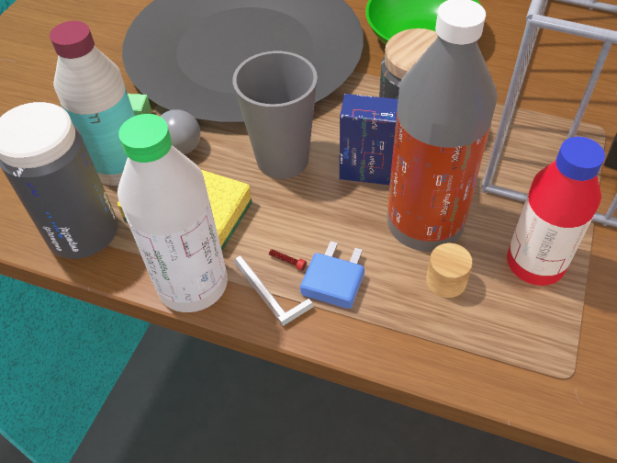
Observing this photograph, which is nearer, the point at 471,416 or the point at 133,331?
the point at 471,416

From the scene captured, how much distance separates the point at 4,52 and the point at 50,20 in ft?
0.224

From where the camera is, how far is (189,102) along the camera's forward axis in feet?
2.193

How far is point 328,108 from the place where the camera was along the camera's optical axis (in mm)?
676

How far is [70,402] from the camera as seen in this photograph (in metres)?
1.326

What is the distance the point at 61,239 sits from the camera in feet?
1.784

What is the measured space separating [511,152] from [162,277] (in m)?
0.350

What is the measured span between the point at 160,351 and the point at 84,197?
1.066 metres

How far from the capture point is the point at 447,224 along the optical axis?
53.7cm

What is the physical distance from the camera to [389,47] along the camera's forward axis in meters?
0.583

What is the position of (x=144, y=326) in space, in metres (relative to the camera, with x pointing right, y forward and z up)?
(-0.378, 1.551, -0.220)

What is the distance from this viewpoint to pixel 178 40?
74.2 cm

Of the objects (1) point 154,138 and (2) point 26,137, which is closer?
(1) point 154,138

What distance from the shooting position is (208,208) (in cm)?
47.4

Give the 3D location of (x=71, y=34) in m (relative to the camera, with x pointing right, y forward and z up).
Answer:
(-0.182, 0.518, 0.151)

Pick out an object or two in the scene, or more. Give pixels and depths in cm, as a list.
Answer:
- plug (333, 277): 53.4 cm
- hex key (268, 296): 53.5 cm
- bottle (441, 131): 45.2 cm
- ball (183, 129): 61.1 cm

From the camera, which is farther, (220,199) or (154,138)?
(220,199)

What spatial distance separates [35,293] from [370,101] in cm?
78.7
